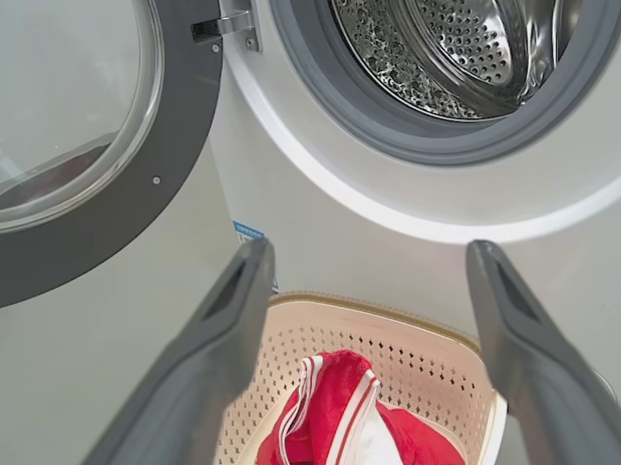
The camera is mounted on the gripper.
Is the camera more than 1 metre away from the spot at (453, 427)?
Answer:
No.
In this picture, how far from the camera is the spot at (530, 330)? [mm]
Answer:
The distance between the lens and the spot at (530, 330) is 77 millimetres.
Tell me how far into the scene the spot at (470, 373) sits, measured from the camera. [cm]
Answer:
The depth of the spot at (470, 373) is 48.2 centimetres.
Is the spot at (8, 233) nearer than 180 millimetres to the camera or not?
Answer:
No.
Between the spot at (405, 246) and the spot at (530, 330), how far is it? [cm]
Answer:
The actual distance between the spot at (530, 330) and the spot at (405, 246) is close to 43.1 centimetres.
